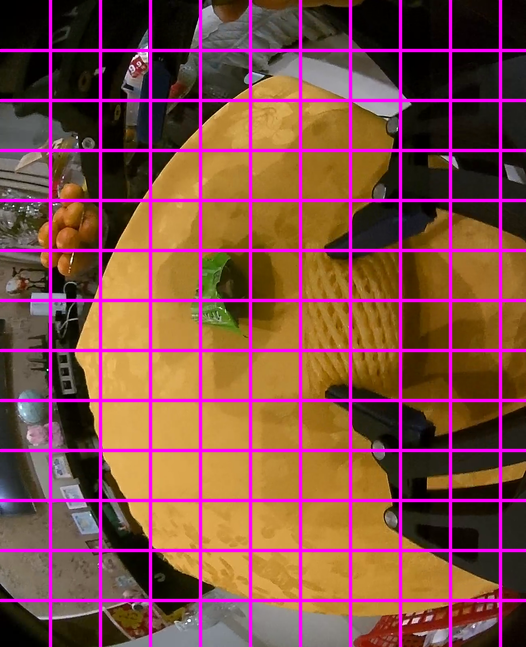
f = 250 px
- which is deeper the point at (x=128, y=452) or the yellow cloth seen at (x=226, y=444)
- the point at (x=128, y=452)
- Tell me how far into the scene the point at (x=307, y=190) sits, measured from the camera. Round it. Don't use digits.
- fourteen centimetres
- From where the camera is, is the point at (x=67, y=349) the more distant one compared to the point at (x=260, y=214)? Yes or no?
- yes
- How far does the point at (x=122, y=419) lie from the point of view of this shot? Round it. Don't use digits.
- thirty-two centimetres
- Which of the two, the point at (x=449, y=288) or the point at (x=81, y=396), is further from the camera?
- the point at (x=81, y=396)
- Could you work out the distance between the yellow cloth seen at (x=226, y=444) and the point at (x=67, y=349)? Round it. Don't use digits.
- one hundred thirty-two centimetres
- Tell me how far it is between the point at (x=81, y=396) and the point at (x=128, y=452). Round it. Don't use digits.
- ninety-five centimetres
